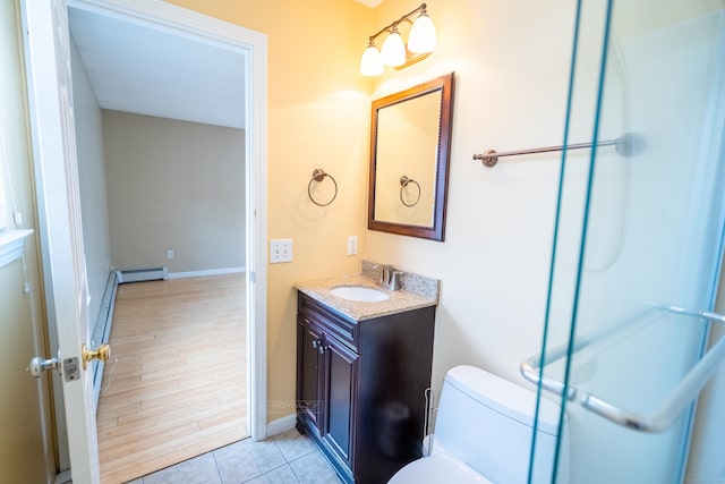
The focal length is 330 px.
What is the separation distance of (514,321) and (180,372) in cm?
247

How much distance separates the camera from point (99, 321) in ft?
9.50

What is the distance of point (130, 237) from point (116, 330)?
6.58ft

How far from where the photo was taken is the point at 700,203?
826mm

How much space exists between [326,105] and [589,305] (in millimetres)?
1697

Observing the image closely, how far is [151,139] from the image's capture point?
473 centimetres

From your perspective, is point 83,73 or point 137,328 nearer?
point 83,73

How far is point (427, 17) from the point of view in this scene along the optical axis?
4.93ft

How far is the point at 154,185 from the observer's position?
15.8ft

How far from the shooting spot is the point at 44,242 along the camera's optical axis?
1.41 metres

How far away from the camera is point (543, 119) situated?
1232 mm

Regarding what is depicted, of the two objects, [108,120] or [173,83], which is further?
[108,120]

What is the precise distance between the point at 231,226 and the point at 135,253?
1.40m

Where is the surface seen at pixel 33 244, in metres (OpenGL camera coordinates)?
(-1.36, -0.01, -1.36)

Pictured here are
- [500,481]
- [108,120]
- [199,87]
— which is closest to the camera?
[500,481]

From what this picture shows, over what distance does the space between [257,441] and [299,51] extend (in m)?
2.17

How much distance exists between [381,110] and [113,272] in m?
4.65

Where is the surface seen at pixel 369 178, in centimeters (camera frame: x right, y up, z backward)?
(5, 39, -204)

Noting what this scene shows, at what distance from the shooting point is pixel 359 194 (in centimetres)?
207

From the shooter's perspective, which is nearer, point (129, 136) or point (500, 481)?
point (500, 481)

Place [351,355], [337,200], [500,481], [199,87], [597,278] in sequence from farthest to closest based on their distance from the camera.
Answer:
[199,87] → [337,200] → [351,355] → [500,481] → [597,278]

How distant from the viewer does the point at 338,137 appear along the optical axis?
1.94m

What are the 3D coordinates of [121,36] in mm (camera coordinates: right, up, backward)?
(-1649, 1404, -2252)
